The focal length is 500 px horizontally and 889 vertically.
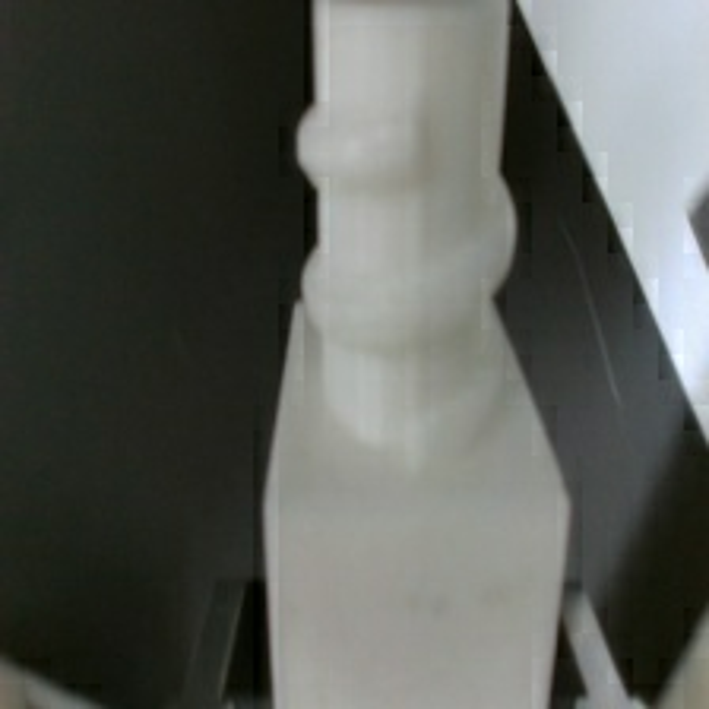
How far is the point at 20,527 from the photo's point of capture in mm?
127

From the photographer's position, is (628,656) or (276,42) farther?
(628,656)

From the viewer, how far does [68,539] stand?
0.127 meters

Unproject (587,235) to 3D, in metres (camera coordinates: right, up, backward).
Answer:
(0.047, 0.013, -0.103)

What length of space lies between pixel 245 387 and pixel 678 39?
0.318 ft

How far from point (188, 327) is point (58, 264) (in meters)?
0.030

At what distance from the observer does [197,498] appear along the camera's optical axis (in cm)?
12.1

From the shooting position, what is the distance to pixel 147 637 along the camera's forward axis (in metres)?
0.131

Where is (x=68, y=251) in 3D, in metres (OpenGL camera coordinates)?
(-0.065, 0.012, -0.111)

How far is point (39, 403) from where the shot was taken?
0.391 ft

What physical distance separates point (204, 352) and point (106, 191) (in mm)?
28

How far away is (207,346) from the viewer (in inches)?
4.47

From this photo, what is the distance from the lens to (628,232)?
10.2 centimetres

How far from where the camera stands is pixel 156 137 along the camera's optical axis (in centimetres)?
10.5

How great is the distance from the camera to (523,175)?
102 millimetres

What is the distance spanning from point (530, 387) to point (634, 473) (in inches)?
1.01

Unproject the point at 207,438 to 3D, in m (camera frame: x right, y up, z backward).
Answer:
(-0.036, -0.012, -0.118)

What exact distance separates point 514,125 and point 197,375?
7.5 cm

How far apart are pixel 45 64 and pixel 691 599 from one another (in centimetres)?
15.8
